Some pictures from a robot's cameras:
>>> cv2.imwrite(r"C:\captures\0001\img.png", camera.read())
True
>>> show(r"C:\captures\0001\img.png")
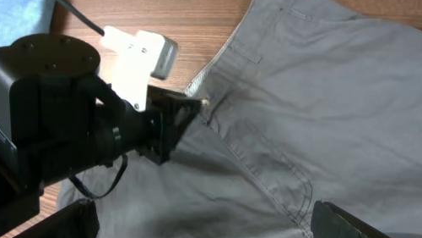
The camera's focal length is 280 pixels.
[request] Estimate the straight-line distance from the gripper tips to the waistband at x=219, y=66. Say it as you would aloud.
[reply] Thirty centimetres.
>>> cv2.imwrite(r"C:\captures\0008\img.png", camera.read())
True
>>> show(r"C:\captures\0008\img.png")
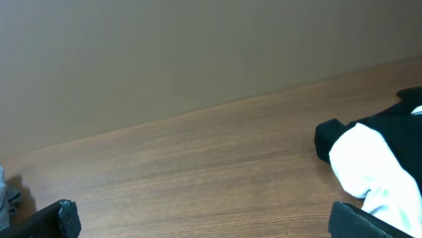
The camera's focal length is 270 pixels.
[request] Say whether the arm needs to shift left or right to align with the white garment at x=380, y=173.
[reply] Right.
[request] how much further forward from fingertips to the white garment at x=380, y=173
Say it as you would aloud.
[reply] Sixteen centimetres.
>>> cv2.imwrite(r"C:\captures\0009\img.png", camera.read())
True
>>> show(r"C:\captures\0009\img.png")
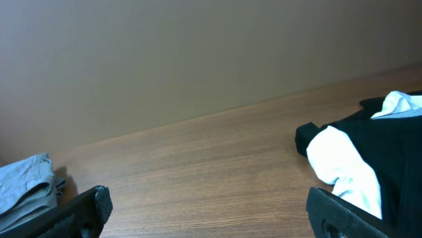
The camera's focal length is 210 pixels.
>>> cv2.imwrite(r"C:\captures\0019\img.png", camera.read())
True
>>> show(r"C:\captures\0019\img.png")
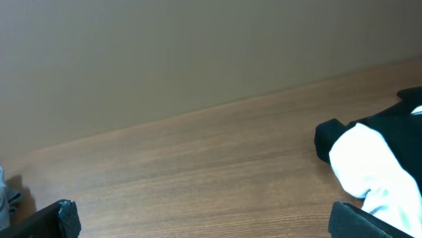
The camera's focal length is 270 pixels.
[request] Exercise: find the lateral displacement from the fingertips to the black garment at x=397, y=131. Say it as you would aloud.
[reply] Twenty-four centimetres to the right.
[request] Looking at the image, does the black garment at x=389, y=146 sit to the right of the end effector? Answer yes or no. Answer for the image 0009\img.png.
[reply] Yes.
